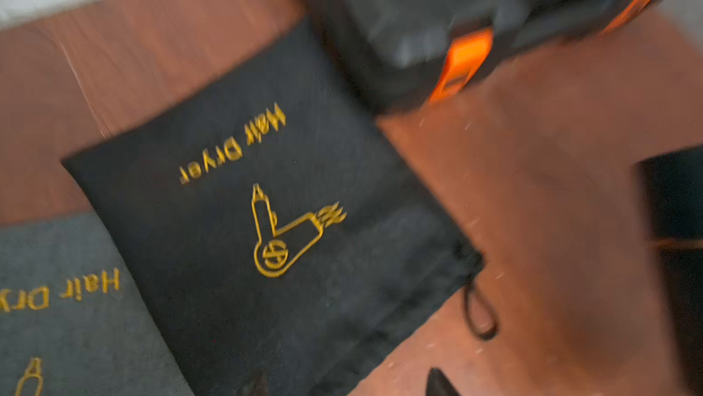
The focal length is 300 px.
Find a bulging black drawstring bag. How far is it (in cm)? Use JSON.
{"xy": [293, 251], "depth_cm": 22.5}
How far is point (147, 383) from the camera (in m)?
0.188
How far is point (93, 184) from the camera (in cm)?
22.3
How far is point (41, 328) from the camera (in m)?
0.191
